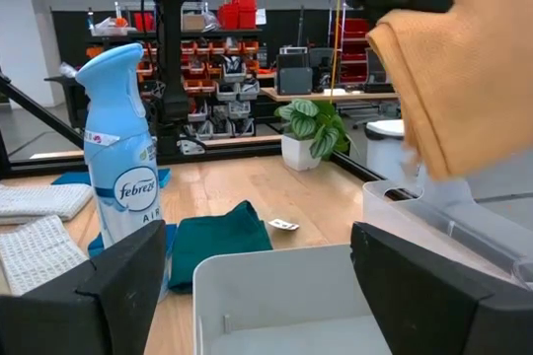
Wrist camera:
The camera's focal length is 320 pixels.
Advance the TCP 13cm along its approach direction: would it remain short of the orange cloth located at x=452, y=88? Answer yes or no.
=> yes
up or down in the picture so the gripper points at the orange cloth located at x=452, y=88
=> up
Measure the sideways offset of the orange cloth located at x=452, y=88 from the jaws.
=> right 19.1cm
